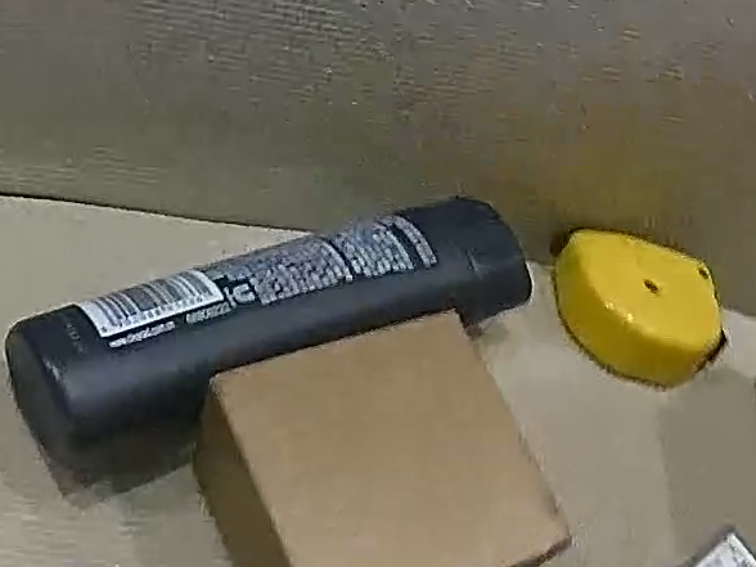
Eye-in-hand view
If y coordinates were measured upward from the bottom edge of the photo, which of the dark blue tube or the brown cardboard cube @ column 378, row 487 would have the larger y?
The dark blue tube.
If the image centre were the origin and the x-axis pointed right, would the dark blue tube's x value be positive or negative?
Negative.
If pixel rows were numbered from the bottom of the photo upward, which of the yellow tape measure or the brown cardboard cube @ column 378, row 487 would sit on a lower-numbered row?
The brown cardboard cube.
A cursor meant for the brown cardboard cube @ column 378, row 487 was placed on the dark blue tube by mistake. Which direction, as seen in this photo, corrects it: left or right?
Right.
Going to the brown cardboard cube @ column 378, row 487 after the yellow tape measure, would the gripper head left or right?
Left.
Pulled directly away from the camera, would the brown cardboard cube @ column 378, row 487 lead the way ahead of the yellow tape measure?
No.
